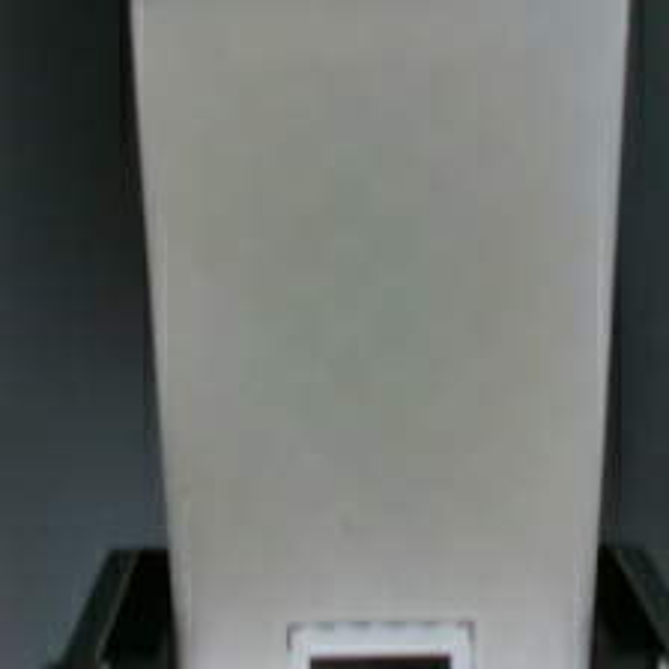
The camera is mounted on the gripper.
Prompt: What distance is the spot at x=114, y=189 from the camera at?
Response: 9.1 centimetres

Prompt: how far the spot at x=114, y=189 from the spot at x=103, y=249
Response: 0.7 centimetres

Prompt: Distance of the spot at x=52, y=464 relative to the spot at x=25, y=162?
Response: 3.5 centimetres

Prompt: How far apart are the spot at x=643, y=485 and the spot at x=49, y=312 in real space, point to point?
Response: 12.0 centimetres

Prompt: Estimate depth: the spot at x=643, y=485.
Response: 9.5 centimetres

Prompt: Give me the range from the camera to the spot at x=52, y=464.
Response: 9.8 centimetres

